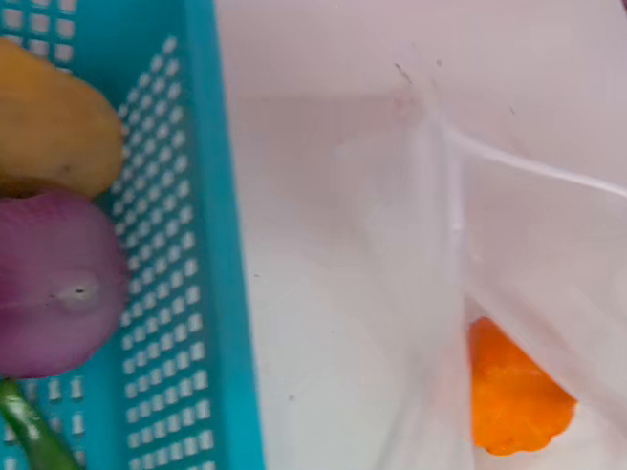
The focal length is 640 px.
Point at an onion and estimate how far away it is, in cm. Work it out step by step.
Pixel: (32, 273)
Endpoints: (15, 199), (43, 376)
Size in pixels = √((43 − 15)² + (376 − 199)²) = 179 px
Actual size ≈ 6.6 cm
Distance = focal length × actual size ÷ size in pixels = 640 × 6.6 ÷ 179 = 23.6 cm
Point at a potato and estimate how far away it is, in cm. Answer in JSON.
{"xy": [38, 126], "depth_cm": 26.7}
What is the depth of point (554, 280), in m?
0.482
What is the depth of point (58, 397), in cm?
29.6
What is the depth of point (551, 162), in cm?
52.0
